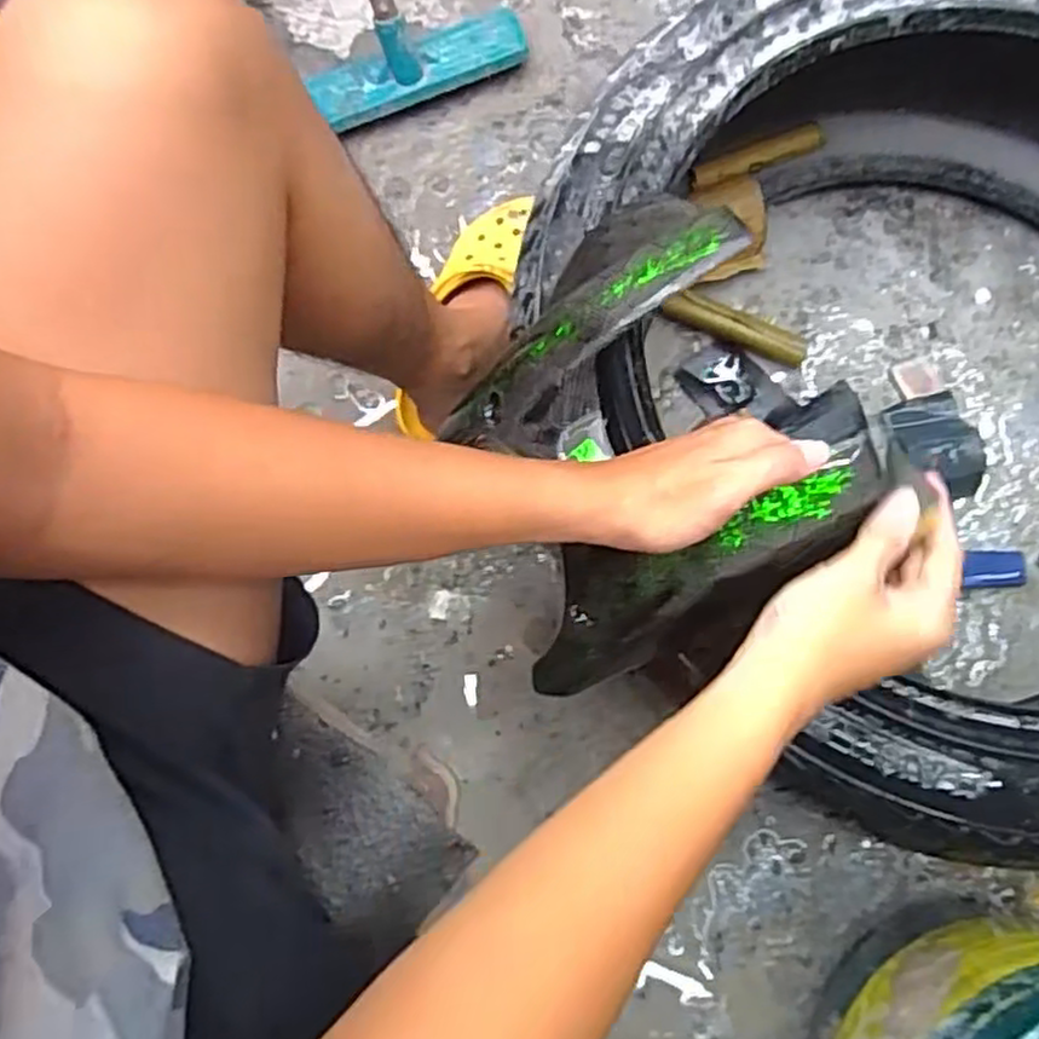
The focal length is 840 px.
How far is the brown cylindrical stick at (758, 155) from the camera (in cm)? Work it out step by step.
Edges: (692, 182), (822, 132)
True size: about 13.6 cm
Size in pixels = sqrt((822 - 692)^2 + (182 - 132)^2) = 139 px
Distance = focal length * true size / size in pixels = 840 * 13.6 / 139 = 82.2 cm
